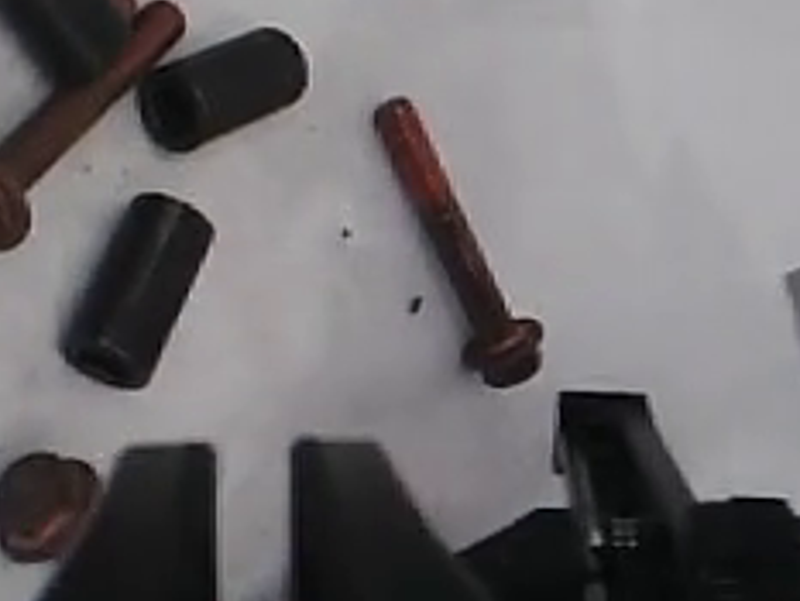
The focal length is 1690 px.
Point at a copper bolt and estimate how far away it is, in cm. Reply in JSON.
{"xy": [46, 496], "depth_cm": 28.9}
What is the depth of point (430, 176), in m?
0.39
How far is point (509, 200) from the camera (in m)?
0.42
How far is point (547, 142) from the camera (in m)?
0.44
